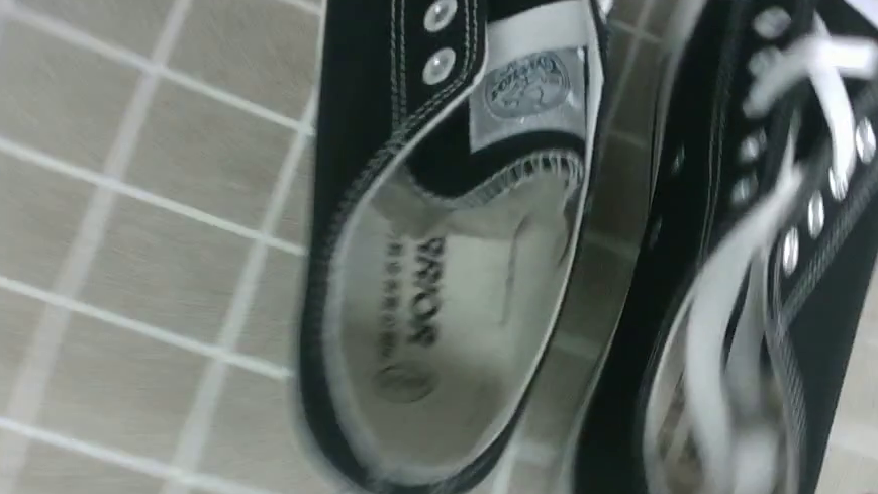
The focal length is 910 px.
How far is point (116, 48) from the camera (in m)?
0.293
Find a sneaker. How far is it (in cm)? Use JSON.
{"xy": [801, 48], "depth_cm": 25.7}
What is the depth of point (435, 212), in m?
0.252
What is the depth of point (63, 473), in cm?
27.3
